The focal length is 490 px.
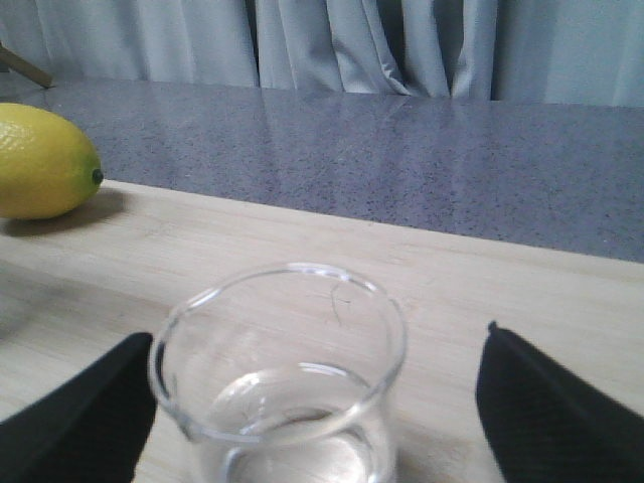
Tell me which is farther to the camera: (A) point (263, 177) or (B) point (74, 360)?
(A) point (263, 177)

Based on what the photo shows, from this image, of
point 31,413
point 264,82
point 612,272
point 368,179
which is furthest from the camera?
point 264,82

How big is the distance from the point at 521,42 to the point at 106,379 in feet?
1.73

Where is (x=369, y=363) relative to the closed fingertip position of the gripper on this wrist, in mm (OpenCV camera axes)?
(14, 13, 49)

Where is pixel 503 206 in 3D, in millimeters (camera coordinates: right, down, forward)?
(109, -15, 303)

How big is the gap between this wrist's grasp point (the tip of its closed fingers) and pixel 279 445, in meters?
0.02

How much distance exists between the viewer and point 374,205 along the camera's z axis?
0.32 metres

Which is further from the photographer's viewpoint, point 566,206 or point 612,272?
point 566,206

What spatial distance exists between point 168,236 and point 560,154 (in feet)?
0.95

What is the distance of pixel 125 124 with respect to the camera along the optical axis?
52.0 cm

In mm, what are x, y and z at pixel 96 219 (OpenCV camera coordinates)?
(-130, -6, 282)

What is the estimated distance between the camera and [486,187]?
330 millimetres

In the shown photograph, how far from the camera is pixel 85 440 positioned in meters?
0.08

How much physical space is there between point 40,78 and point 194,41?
0.23m

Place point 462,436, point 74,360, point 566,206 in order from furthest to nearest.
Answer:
point 566,206 > point 74,360 > point 462,436

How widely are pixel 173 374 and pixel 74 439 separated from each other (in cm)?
3.5

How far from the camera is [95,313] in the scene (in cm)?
20.5

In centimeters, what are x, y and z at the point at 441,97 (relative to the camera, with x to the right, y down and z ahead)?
(12.6, -14.5, 53.8)

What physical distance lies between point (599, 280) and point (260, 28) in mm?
520

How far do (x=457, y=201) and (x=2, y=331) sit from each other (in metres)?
0.25

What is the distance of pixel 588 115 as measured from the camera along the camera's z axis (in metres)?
0.45

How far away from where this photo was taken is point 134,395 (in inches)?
3.97

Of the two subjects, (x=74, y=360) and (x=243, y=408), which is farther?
(x=74, y=360)

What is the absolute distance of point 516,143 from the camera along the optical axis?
1.311ft

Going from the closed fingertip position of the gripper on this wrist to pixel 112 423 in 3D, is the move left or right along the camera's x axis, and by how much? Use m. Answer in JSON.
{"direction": "left", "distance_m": 0.040}

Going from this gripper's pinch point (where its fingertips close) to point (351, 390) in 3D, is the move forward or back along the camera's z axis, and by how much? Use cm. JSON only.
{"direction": "forward", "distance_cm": 3.9}

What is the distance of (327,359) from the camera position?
170mm
